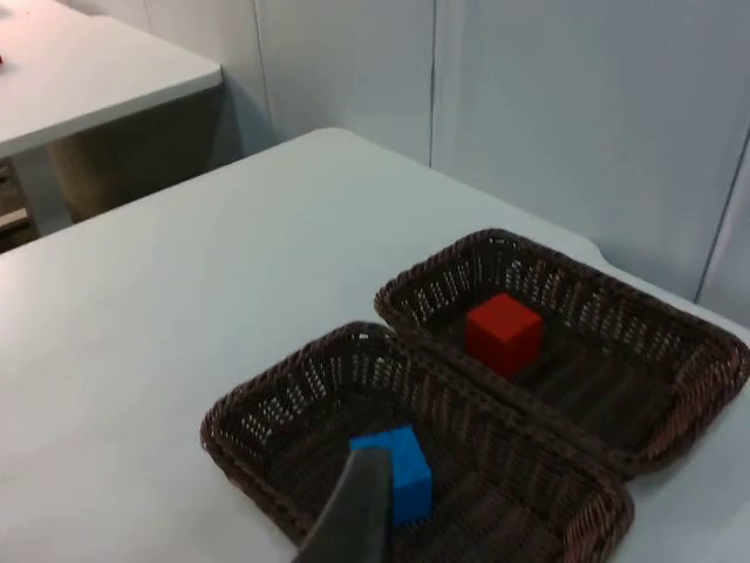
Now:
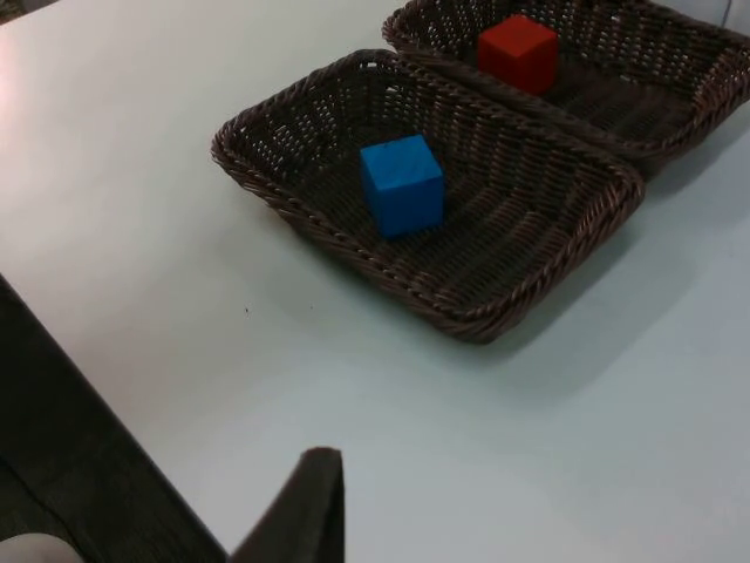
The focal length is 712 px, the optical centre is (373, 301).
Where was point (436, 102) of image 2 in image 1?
[425, 381]
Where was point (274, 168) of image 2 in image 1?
[262, 441]
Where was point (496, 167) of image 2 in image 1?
[484, 454]
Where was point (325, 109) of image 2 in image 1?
[316, 378]
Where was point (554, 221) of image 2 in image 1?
[544, 520]
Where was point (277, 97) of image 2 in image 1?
[269, 373]
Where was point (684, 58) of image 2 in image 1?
[665, 341]
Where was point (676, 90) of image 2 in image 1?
[658, 370]
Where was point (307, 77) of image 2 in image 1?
[300, 352]
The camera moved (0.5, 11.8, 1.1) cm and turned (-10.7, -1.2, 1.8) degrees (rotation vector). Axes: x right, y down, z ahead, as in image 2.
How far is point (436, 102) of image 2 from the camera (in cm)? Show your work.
Same point in image 1: (425, 381)
Lens distortion: small
Corrected for the turn = (425, 381) rotated by (10.7, 1.2, -1.8) degrees = (440, 246)
Shift in y = 246 - 102 = 144 px
Pixels from centre = 246 - 301 = -55 px
Depth = (focal length * move down - pixels from centre * move ahead) / shift = (712 * 11.8 - (-55) * 1.1) / 144 = (8401.6 - (-60.5)) / 144 = 8462.1 / 144 = 58.8 cm
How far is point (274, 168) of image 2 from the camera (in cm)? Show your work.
Same point in image 1: (262, 441)
Lens distortion: small
Corrected for the turn = (262, 441) rotated by (10.7, 1.2, -1.8) degrees = (282, 309)
Shift in y = 309 - 168 = 141 px
Pixels from centre = 309 - 301 = 8 px
Depth = (focal length * move down - pixels from centre * move ahead) / shift = (712 * 11.8 - 8 * 1.1) / 141 = (8401.6 - 8.8) / 141 = 8392.8 / 141 = 59.5 cm
